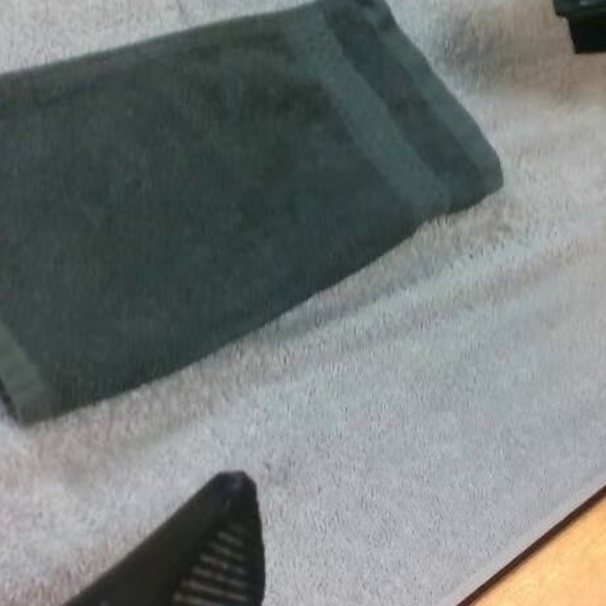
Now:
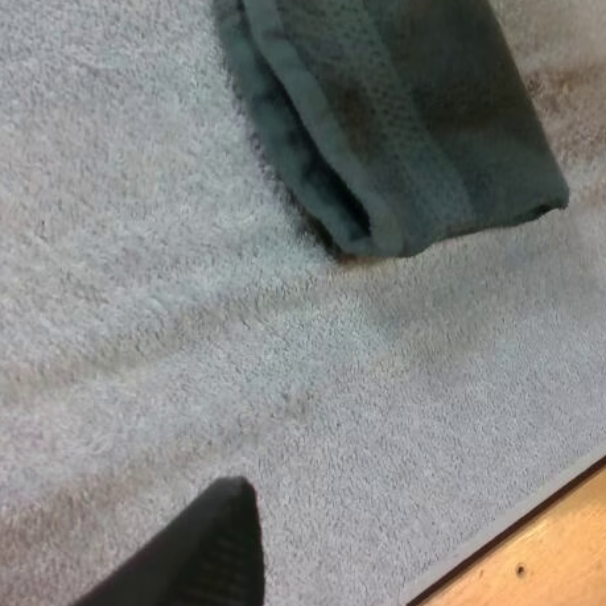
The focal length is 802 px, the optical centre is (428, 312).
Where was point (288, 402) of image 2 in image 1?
[270, 470]
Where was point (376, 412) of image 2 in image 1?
[356, 475]
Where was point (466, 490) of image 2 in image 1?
[446, 545]
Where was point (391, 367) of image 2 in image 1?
[368, 431]
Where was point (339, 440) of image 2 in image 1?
[321, 503]
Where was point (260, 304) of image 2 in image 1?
[242, 380]
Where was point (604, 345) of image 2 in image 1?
[574, 398]
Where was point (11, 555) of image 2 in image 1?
out of view
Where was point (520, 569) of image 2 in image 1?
out of view
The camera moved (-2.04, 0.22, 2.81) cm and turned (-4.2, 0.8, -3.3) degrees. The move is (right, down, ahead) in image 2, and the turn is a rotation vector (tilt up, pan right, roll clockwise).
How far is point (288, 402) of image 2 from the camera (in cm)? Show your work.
Same point in image 1: (270, 470)
Lens distortion: small
Without the rotation = (270, 470) rotated by (4.2, -0.8, 3.3) degrees = (253, 401)
Disparity in x = 253 - 288 = -35 px
Pixels from centre = 253 - 428 = -175 px
Depth = (focal length · move right - pixels from centre · move ahead) / disparity = (802 · (-2.04) - (-175) · 2.81) / (-35) = (-1636.08 - (-491.75)) / (-35) = -1144.33 / (-35) = 32.7 cm
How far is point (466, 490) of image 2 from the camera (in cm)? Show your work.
Same point in image 1: (446, 545)
Lens distortion: small
Without the rotation = (446, 545) rotated by (4.2, -0.8, 3.3) degrees = (423, 483)
Disparity in x = 423 - 466 = -43 px
Pixels from centre = 423 - 428 = -5 px
Depth = (focal length · move right - pixels from centre · move ahead) / disparity = (802 · (-2.04) - (-5) · 2.81) / (-43) = (-1636.08 - (-14.05)) / (-43) = -1622.03 / (-43) = 37.7 cm
